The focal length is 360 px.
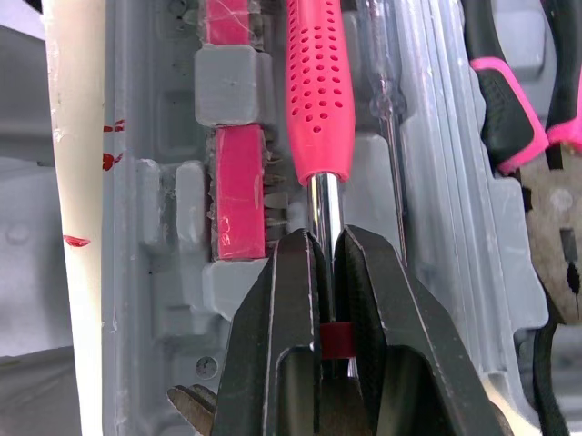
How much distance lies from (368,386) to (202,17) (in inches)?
4.94

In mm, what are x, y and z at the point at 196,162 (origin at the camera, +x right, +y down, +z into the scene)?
(-32, -19, 121)

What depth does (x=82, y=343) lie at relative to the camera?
124 mm

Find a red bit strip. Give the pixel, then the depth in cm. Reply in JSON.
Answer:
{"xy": [238, 183], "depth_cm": 11.5}

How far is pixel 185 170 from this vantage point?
0.393 feet

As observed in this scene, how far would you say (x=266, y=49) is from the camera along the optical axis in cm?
12.7

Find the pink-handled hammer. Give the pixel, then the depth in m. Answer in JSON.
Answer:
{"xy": [318, 90], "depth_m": 0.112}

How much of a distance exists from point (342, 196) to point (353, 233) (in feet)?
0.096

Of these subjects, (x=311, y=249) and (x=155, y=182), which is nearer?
(x=311, y=249)

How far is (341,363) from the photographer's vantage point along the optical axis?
0.077 metres

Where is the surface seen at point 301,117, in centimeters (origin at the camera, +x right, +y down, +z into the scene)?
(0.4, -3.2, 11.2)

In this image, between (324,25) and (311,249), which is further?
(324,25)

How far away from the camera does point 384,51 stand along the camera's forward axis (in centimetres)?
12.5

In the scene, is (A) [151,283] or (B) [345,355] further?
(A) [151,283]

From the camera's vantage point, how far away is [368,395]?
0.214 feet

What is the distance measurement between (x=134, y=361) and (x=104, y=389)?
1.1 cm

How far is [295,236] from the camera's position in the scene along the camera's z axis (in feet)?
0.304

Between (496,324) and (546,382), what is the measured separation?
0.078 feet

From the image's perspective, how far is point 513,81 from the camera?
0.393ft

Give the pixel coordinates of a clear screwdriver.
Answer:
[379,67]
